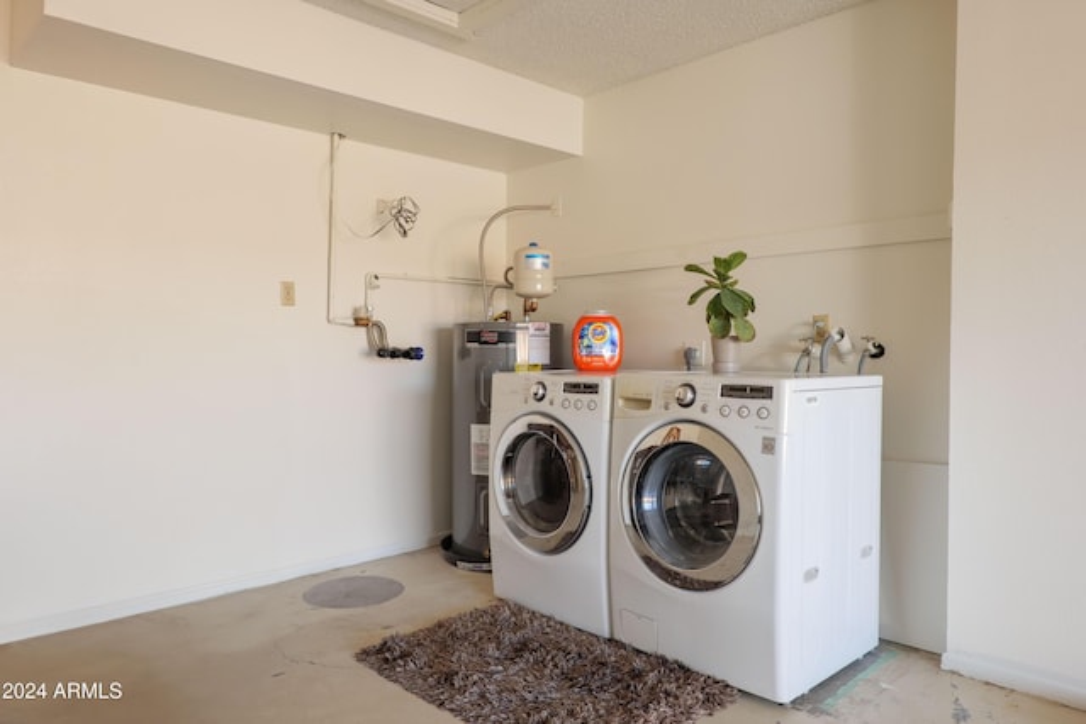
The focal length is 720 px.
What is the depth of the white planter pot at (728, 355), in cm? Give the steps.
Endpoints: (727, 337), (726, 373)
Physical size ≈ 13.0 cm
Apparent size = √((727 - 726)² + (373 - 337)²) = 36 px
Depth = focal length · physical size / apparent size = 720 · 13.0 / 36 = 260.0 cm
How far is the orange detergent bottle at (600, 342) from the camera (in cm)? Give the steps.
Endpoints: (597, 312), (597, 373)
Physical size ≈ 23.8 cm
Apparent size = 373 - 312 = 61 px
Depth = focal length · physical size / apparent size = 720 · 23.8 / 61 = 280.9 cm
